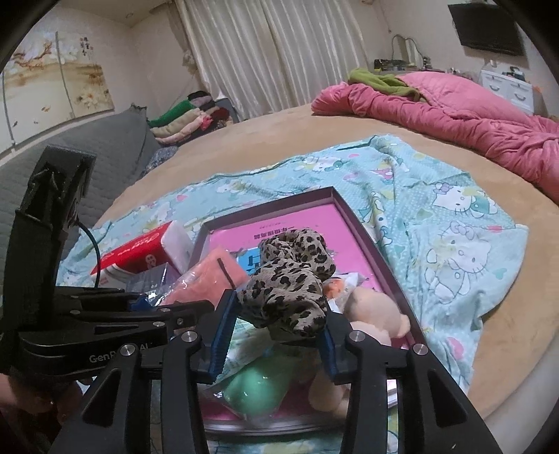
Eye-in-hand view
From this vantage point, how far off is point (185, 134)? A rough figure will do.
Estimated at 163 centimetres.
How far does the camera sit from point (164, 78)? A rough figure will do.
193 centimetres or so.
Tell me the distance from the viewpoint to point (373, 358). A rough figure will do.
About 6 centimetres from the camera.
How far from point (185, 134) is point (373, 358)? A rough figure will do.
Close to 202 centimetres.
